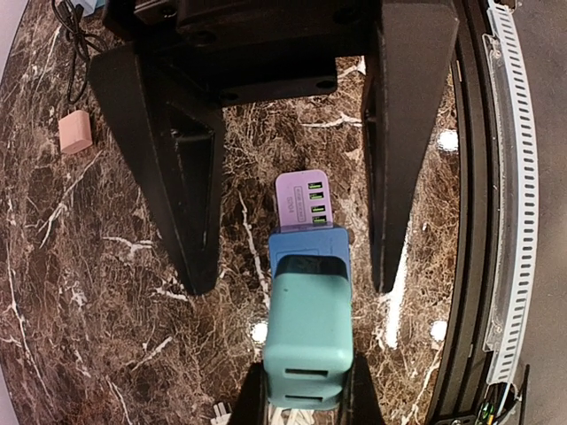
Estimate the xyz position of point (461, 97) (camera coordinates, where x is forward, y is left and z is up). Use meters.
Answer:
(0.295, -0.218, 0.137)

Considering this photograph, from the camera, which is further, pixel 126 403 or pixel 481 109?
pixel 126 403

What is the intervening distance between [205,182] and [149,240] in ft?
0.81

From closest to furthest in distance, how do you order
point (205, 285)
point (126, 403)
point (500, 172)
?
point (205, 285)
point (500, 172)
point (126, 403)

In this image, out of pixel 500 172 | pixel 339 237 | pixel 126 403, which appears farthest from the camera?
pixel 126 403

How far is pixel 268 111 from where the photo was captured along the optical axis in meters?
0.31

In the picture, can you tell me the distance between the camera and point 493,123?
29.1cm

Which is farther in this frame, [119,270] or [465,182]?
[119,270]

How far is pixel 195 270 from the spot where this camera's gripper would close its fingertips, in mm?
46

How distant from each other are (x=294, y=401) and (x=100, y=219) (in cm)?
33.0

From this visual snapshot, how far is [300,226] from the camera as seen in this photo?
0.27 m

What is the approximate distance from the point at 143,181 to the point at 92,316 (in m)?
0.35

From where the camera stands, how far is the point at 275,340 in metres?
0.08

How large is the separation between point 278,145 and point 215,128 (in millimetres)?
198

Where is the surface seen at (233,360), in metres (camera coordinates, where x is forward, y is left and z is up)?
(0.316, 0.049, -0.167)

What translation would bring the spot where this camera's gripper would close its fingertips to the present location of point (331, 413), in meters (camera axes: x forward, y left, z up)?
(0.214, -0.064, -0.185)

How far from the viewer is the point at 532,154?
284 mm

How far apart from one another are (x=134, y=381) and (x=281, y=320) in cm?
35.8

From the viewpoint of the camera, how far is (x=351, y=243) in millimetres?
306

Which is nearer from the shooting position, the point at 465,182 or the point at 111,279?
the point at 465,182

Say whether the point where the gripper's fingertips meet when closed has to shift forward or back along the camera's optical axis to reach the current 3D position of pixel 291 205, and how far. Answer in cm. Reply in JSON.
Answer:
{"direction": "forward", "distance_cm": 18.8}

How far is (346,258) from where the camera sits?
0.22 metres

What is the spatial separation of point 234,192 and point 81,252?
216 mm

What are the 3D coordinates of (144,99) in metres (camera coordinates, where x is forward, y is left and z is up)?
(0.071, 0.034, 0.030)

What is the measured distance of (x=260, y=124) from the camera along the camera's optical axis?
314 millimetres

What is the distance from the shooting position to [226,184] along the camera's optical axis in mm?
316

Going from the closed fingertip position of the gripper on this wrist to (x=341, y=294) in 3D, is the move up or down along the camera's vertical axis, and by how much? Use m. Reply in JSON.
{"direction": "up", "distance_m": 0.028}
